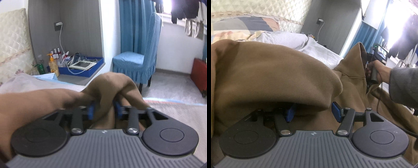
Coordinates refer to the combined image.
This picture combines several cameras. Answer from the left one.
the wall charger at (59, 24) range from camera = 85.6cm
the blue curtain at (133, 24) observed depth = 136.6cm
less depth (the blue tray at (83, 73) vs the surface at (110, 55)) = The blue tray at (83, 73)
